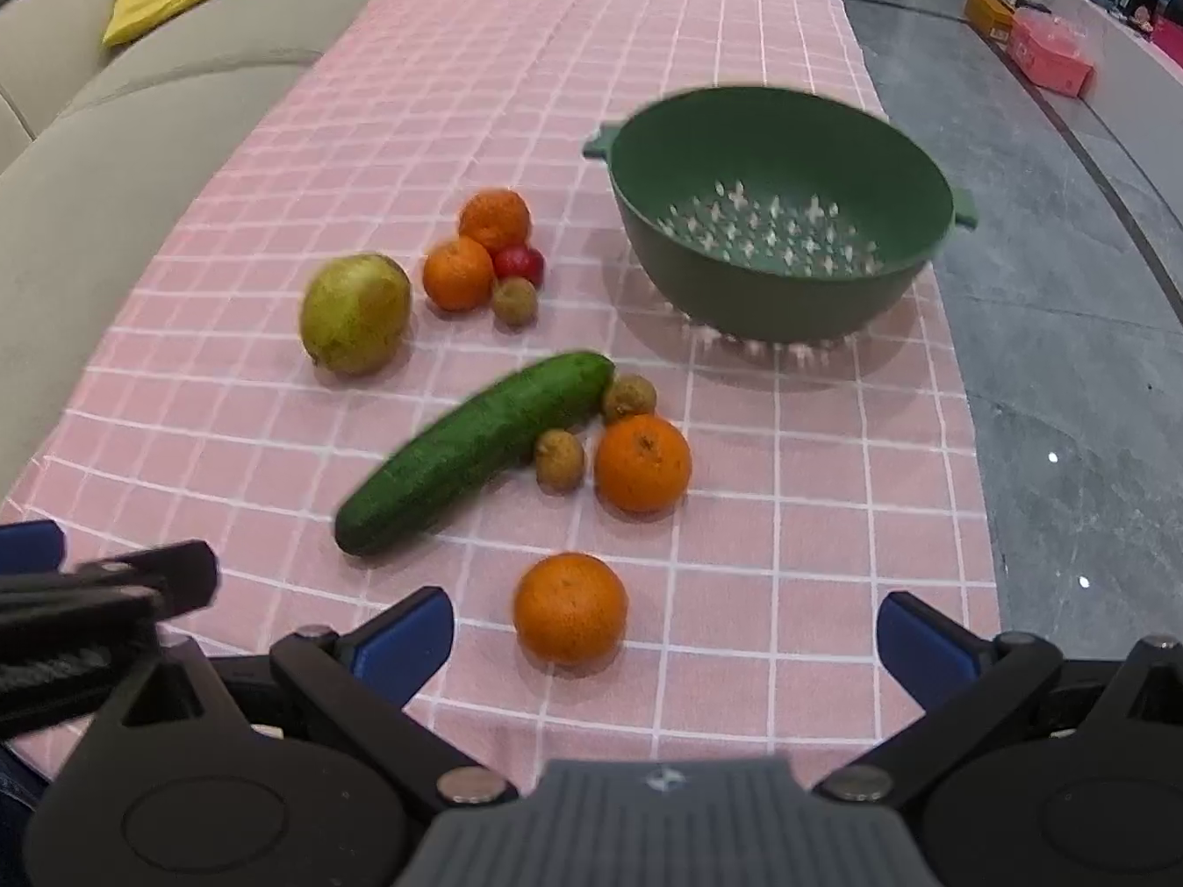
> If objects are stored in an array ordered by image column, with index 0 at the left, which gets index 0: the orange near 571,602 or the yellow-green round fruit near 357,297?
The yellow-green round fruit
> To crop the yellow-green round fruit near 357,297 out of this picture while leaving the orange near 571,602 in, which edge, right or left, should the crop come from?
Left
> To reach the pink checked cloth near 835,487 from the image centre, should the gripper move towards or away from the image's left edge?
Away from
